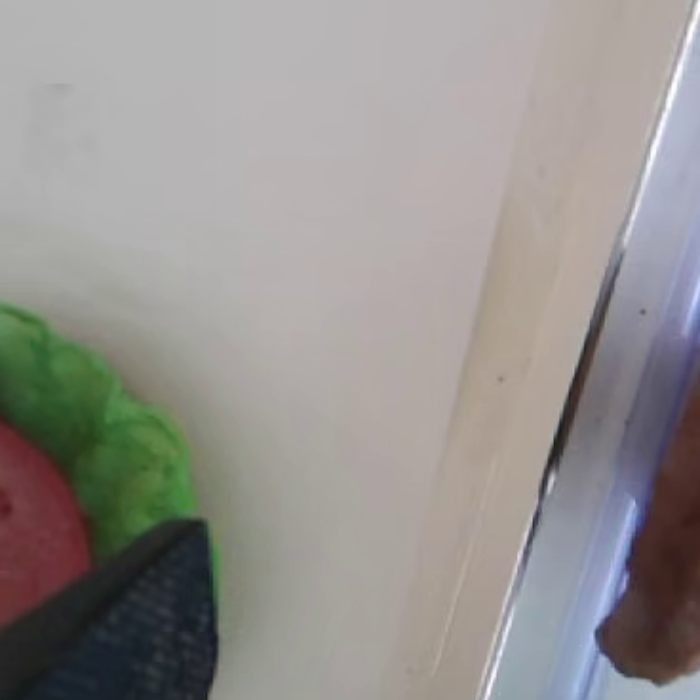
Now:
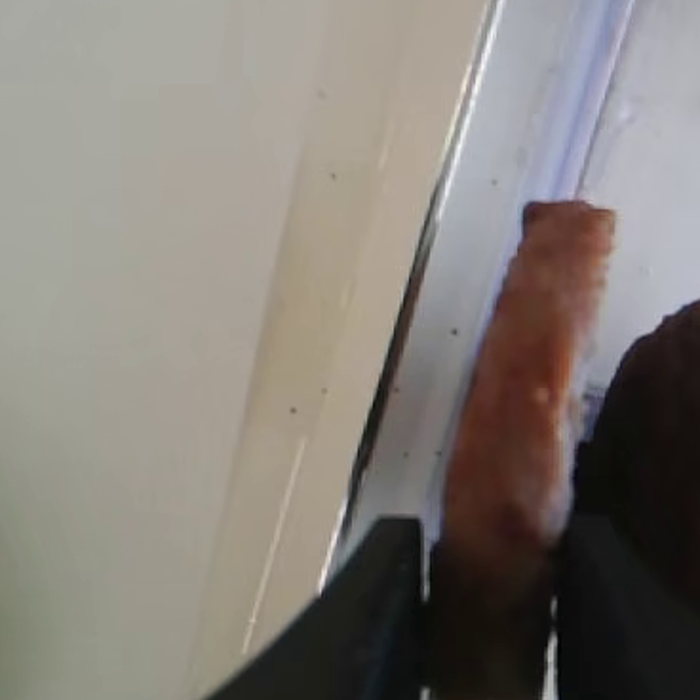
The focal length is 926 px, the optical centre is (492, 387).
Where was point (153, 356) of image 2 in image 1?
[388, 330]
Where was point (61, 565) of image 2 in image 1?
[310, 507]
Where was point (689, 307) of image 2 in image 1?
out of view
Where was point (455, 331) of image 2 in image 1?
[643, 311]
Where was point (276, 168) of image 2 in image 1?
[495, 168]
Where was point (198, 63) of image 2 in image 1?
[434, 81]
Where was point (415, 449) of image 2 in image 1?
[607, 416]
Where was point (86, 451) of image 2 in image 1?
[333, 410]
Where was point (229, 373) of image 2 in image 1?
[450, 345]
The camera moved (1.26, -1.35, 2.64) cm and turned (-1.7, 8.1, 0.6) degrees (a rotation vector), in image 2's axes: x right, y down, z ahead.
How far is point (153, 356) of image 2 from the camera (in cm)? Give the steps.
Same point in image 1: (388, 330)
Lens distortion: small
Without the rotation = (388, 330) rotated by (1.7, -8.1, -0.6) degrees = (251, 302)
Disparity in x = 251 - 153 = 98 px
Pixels from centre = 251 - 492 = -241 px
Depth = (focal length * move right - pixels from centre * move ahead) / disparity = (926 * 1.26 - (-241) * 2.64) / 98 = (1166.76 - (-636.24)) / 98 = 1803 / 98 = 18.4 cm
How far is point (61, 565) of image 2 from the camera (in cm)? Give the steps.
Same point in image 1: (310, 507)
Lens distortion: small
Without the rotation = (310, 507) rotated by (1.7, -8.1, -0.6) degrees = (171, 486)
Disparity in x = 171 - 61 = 110 px
Pixels from centre = 171 - 492 = -321 px
Depth = (focal length * move right - pixels from centre * move ahead) / disparity = (926 * 1.26 - (-321) * 2.64) / 110 = (1166.76 - (-847.44)) / 110 = 2014.2 / 110 = 18.3 cm
